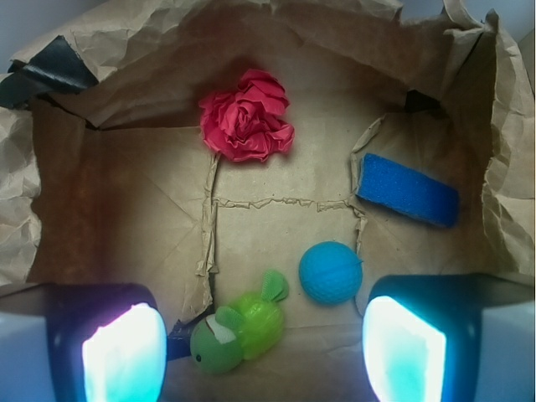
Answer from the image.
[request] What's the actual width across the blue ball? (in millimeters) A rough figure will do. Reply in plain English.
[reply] In reality, the blue ball is 39 millimetres wide.
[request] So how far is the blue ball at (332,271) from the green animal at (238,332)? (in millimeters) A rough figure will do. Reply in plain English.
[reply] The distance separating the blue ball and the green animal is roughly 66 millimetres.
